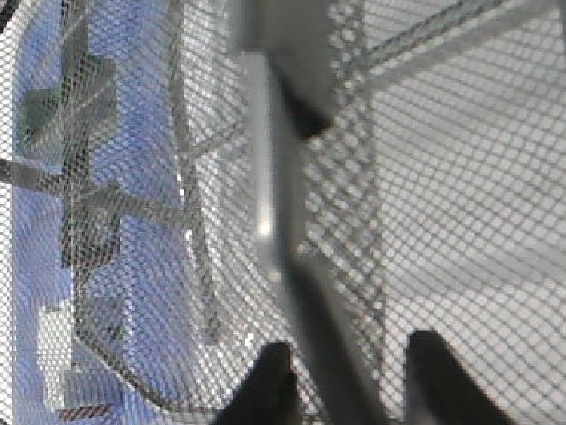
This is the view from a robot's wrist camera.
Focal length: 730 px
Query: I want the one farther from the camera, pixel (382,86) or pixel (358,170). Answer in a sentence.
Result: The farther one is pixel (382,86).
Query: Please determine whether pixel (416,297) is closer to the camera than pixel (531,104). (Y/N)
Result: N
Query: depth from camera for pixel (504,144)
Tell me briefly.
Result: Roughly 21 centimetres.
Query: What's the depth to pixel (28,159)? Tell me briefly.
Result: About 32 centimetres.
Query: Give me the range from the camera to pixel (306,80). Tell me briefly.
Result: Close to 8 centimetres.
